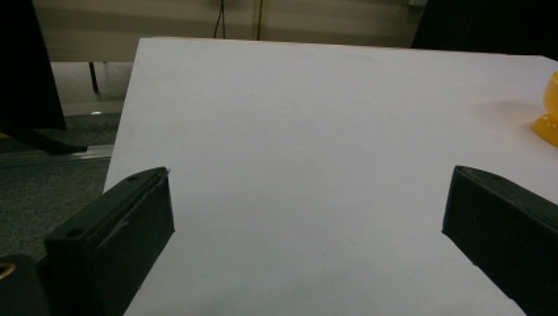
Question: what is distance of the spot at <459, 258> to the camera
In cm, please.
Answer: 16.4 cm

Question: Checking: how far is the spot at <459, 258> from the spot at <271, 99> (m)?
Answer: 0.202 m

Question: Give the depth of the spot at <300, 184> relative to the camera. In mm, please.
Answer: 195 mm

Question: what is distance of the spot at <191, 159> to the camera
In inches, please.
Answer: 7.8 in

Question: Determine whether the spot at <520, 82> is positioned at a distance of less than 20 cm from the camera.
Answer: nope

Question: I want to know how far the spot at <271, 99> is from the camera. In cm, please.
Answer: 28.5 cm

